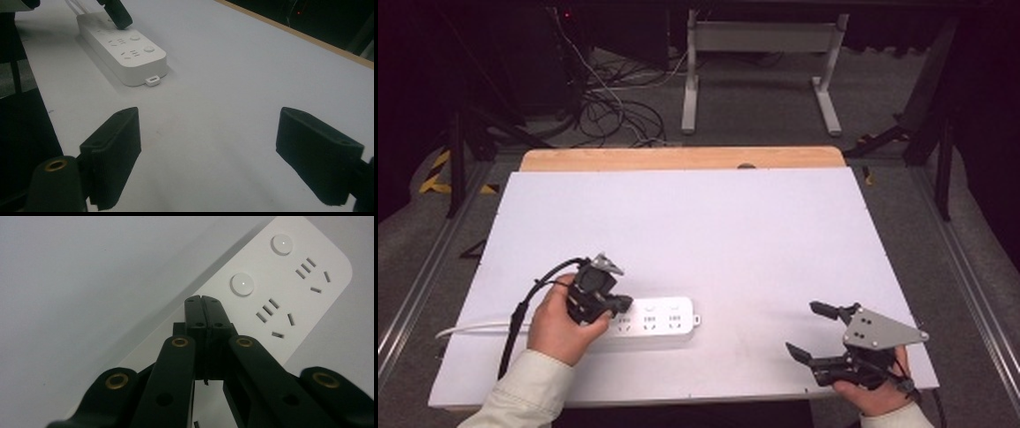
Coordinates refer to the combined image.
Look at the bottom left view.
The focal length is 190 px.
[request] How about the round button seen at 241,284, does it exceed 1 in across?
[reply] No.
